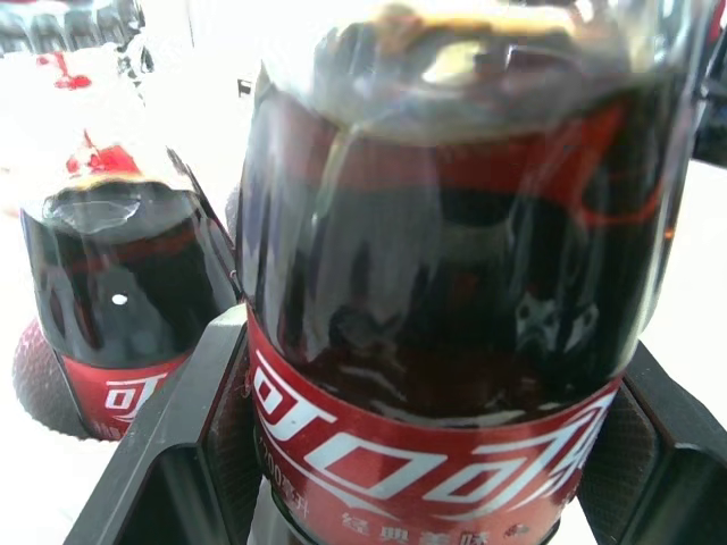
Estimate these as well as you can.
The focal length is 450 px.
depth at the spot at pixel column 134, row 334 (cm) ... 11.5
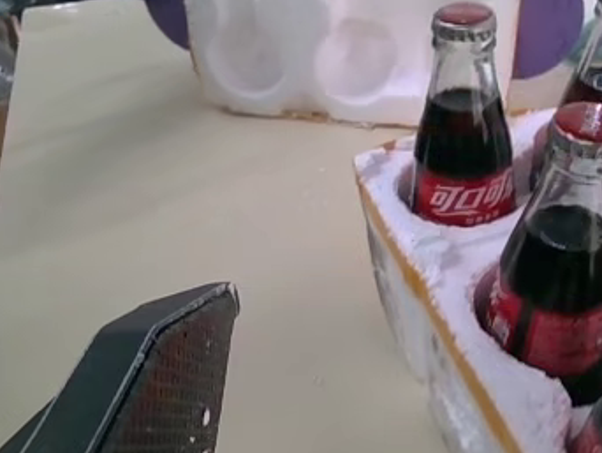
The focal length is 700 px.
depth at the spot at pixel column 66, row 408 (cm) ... 6.8
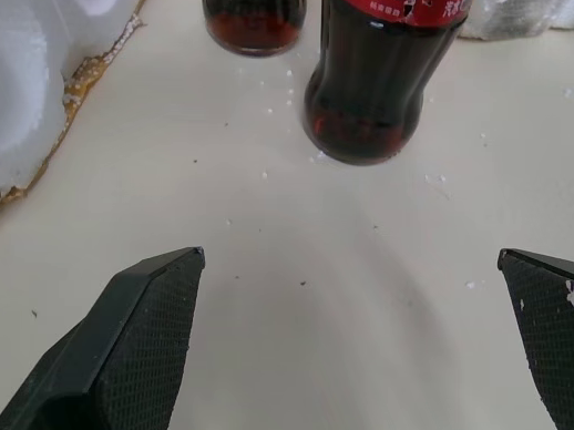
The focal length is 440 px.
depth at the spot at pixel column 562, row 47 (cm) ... 29.0
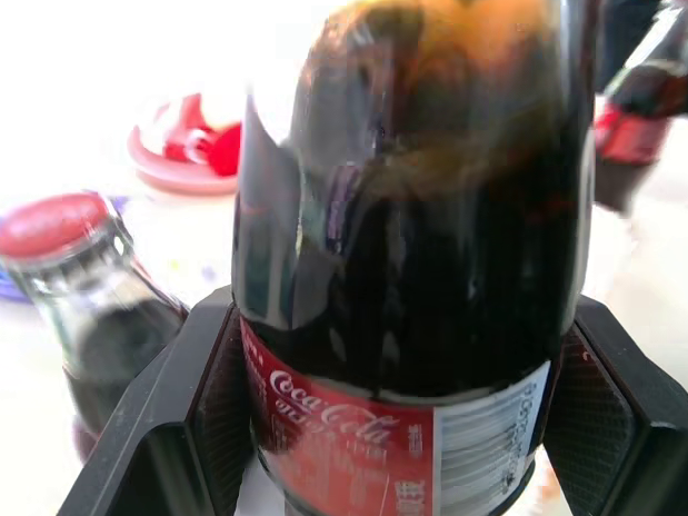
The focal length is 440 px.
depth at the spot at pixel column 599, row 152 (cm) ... 33.2
